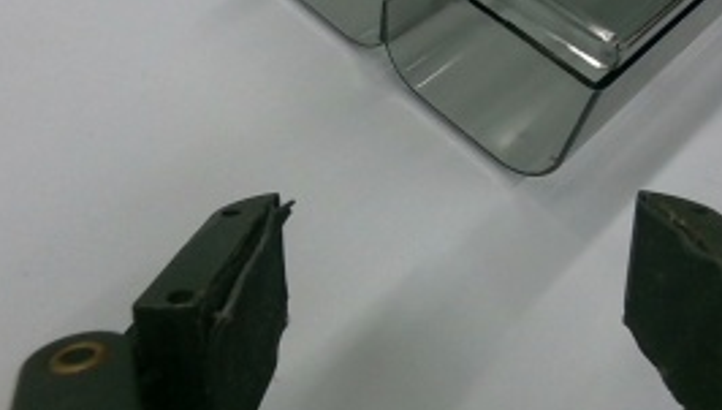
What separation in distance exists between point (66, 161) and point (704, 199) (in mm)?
171

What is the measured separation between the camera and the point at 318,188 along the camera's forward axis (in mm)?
155

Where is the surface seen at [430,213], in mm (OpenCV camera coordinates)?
(18, 2, 152)

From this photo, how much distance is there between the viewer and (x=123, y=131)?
0.164 meters

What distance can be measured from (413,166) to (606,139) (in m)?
0.057

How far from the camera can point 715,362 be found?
7.0 cm

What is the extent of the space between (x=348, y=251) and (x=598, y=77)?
0.231 ft

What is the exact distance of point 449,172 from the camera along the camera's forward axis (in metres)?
0.158

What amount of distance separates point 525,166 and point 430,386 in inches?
2.43

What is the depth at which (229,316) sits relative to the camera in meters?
0.072

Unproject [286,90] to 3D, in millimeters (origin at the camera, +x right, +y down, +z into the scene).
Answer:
(-21, -33, 172)

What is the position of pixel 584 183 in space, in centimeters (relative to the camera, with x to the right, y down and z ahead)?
(6.1, -0.6, 15.7)

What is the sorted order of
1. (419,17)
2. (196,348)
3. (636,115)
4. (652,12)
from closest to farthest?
(196,348) → (652,12) → (419,17) → (636,115)

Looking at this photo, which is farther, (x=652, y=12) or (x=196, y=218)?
(x=196, y=218)

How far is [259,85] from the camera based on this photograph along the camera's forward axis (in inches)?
6.79

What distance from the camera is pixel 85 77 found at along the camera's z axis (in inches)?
6.81

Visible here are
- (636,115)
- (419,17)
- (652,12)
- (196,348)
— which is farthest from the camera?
(636,115)

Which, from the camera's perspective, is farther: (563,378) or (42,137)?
(42,137)

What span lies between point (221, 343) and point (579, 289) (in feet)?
0.328

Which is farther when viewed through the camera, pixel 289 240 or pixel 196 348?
pixel 289 240

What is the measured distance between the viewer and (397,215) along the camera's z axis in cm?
15.2

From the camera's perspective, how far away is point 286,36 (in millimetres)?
182
